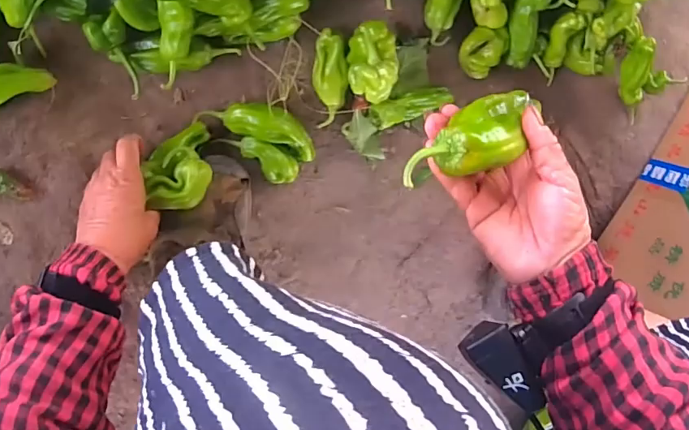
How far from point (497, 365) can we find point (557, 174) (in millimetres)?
130

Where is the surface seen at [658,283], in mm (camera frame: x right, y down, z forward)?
(405, 99, 555)

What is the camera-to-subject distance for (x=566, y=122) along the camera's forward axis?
25.68 inches

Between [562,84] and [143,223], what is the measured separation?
1.829ft

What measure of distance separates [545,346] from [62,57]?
49.9 cm

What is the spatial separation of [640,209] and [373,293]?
41.4 cm

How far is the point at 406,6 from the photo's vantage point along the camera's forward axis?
529 mm

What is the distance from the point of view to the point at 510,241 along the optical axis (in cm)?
30.8

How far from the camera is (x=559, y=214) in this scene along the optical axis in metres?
0.294

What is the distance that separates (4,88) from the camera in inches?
15.20

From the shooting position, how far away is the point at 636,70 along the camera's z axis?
581 millimetres

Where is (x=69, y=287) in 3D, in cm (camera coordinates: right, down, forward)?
(-21.0, 6.0, 33.8)

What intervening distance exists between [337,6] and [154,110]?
0.222 m

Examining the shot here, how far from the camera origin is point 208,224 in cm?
46.9

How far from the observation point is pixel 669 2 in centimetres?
62.0

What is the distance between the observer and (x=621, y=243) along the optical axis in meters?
0.637

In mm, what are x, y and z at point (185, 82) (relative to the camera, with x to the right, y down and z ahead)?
(-167, -134, 489)
